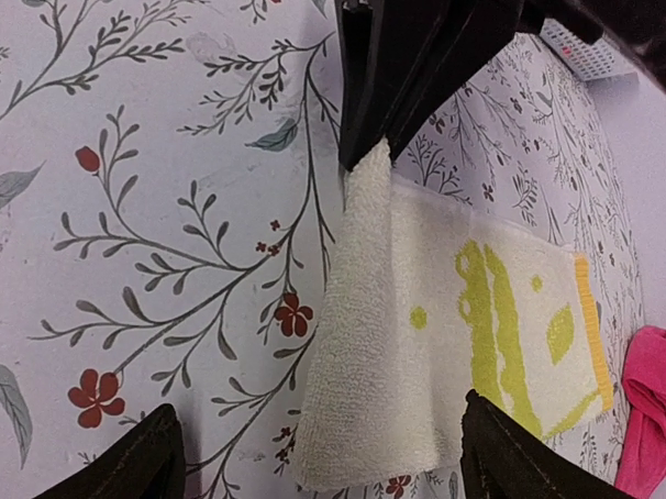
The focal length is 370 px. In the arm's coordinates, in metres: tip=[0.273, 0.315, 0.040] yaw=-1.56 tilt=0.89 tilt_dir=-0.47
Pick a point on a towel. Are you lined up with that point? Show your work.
Towel: at (446, 301)
Going straight down, the gripper lands at: (295, 415)
Error right in the image ≈ 0.078 m
Error up in the image ≈ 0.040 m
Image right, in the arm's axes = (cos(yaw), sin(yaw)) = (cos(-1.56), sin(-1.56)) = (0.011, -1.000)
Image up, in the arm's axes = (-sin(yaw), cos(yaw)) = (1.000, 0.011)
Move = error right × image right + error up × image up = 0.078 × (0.011, -1.000) + 0.040 × (1.000, 0.011) = (0.041, -0.078) m
Goal = tip + move = (0.273, 0.315) + (0.041, -0.078) = (0.314, 0.237) m
Distance to move = √(0.041² + (-0.078)²) = 0.088 m
Lined up (within 0.02 m)? 0.088 ≥ 0.02, so no
